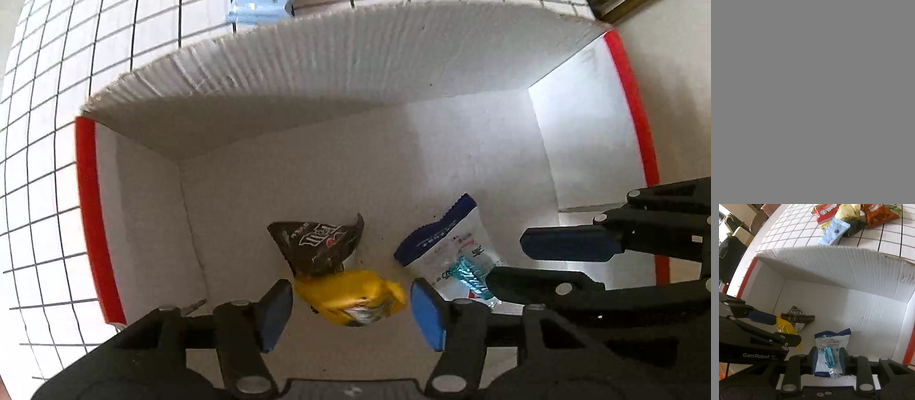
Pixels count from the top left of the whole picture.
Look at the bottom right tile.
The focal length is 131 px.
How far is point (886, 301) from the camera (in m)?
0.204
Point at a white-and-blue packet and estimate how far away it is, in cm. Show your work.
Pixel: (833, 338)
Edge pixels: (832, 377), (832, 331)
Apparent size = 377 − 331 = 46 px
Real size ≈ 7.9 cm
Depth = focal length × real size ÷ apparent size = 131 × 7.9 ÷ 46 = 22.5 cm
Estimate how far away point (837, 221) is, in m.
0.236
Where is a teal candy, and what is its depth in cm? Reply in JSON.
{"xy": [829, 358], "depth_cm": 20.0}
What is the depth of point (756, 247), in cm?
42.1
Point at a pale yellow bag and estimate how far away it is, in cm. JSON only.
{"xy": [848, 211], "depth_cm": 22.7}
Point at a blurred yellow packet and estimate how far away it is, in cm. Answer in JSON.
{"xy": [784, 325], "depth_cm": 19.1}
